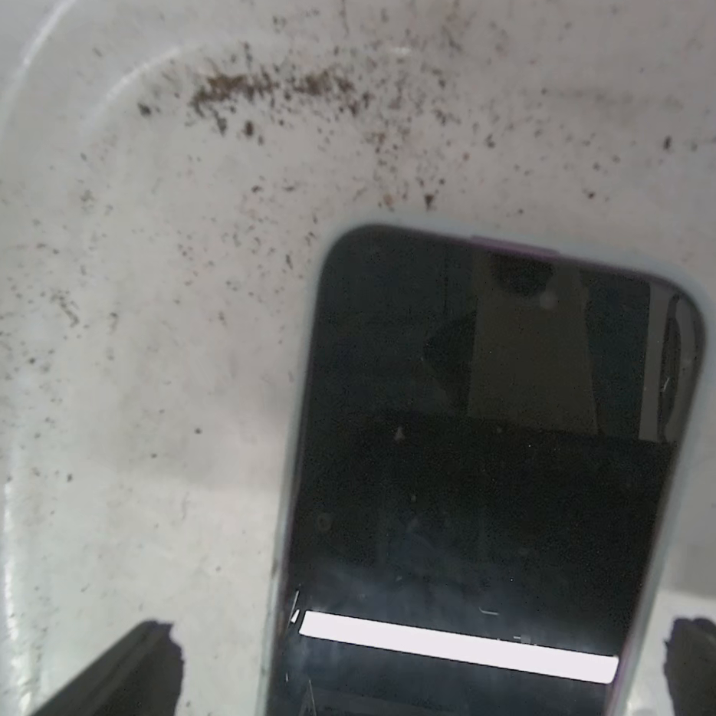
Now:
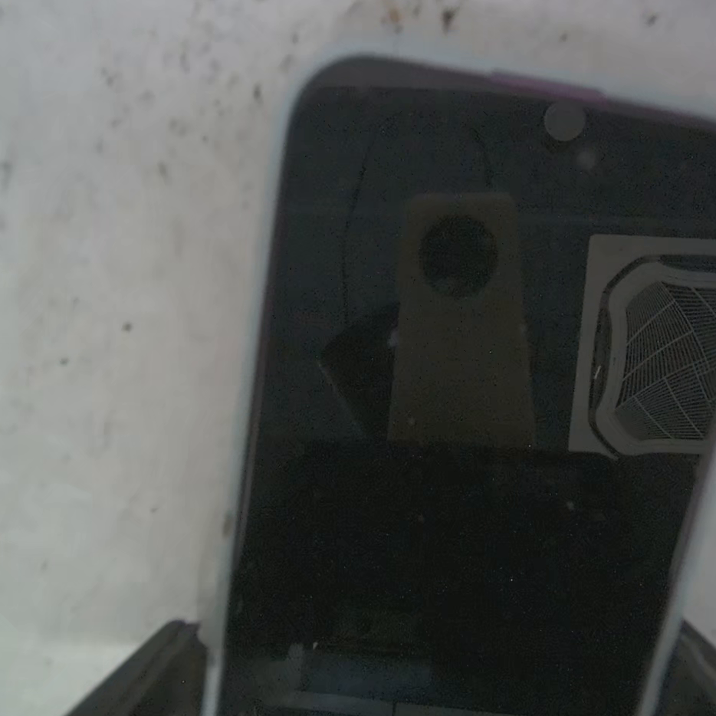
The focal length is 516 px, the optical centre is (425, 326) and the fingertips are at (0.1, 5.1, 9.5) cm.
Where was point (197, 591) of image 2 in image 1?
[252, 632]
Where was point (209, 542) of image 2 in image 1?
[259, 594]
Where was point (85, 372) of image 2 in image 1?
[168, 463]
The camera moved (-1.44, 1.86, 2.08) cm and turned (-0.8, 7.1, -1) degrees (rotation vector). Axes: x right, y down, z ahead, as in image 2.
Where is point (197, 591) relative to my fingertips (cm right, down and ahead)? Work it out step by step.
Match in image 1: (252, 632)
Lens distortion: small, but non-square pixels can throw off triangulation
Estimated depth ≈ 9.2 cm
Right of the camera ≈ -4.1 cm
Down from the camera ≈ 4.4 cm
Offset = (right, down, depth) - fingertips = (-4.1, 4.4, 9.2) - (0.1, 5.1, 9.5) = (-4.2, -0.7, -0.3) cm
Would closing now pinch that exact spot? maybe
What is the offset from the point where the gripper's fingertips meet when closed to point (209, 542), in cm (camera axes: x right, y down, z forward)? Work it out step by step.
Match in image 1: (259, 594)
Lens distortion: small, but non-square pixels can throw off triangulation
Estimated depth ≈ 9.0 cm
Right of the camera ≈ -3.8 cm
Down from the camera ≈ 3.5 cm
Offset = (right, down, depth) - fingertips = (-3.8, 3.5, 9.0) - (0.1, 5.1, 9.5) = (-3.9, -1.6, -0.5) cm
Would closing now pinch that exact spot? maybe
